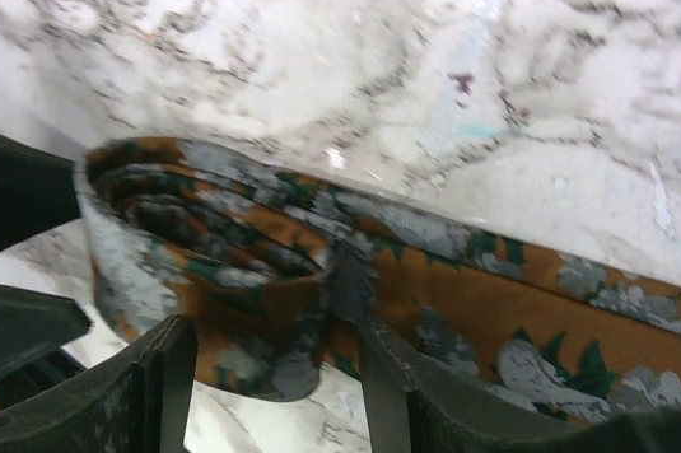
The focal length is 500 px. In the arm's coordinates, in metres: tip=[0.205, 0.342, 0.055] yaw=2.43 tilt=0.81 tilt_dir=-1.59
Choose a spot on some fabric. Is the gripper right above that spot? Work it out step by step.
Fabric: pixel (279, 258)
Spot straight below the gripper: (273, 328)
Gap right in the picture ~ -0.012 m
Gap up in the picture ~ 0.014 m
Picture right, in the arm's axes = (cos(yaw), sin(yaw)) = (cos(2.43), sin(2.43)) = (-0.757, 0.653)
Picture up, in the arm's axes = (-sin(yaw), cos(yaw)) = (-0.653, -0.757)
Move = gap right * picture right + gap up * picture up = -0.012 * (-0.757, 0.653) + 0.014 * (-0.653, -0.757) = (0.000, -0.018) m
Target = tip + move = (0.205, 0.342) + (0.000, -0.018) = (0.205, 0.324) m
Length of the move = sqrt(0.000**2 + (-0.018)**2) = 0.018 m
Lined up (within 0.02 m)? 0.018 < 0.02, so yes
